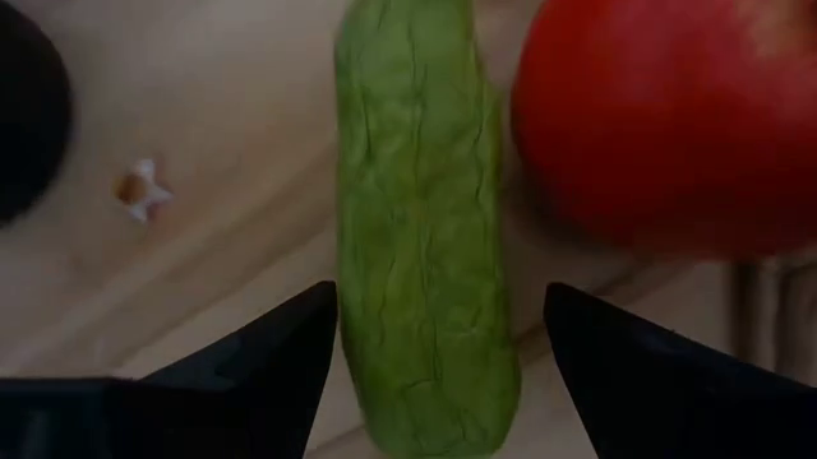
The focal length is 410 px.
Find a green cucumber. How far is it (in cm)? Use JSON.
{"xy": [424, 295], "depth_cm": 8.0}
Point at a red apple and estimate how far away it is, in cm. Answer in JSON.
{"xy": [665, 91], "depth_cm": 6.4}
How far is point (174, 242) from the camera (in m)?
0.12
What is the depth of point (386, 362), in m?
0.08
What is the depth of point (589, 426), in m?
0.09
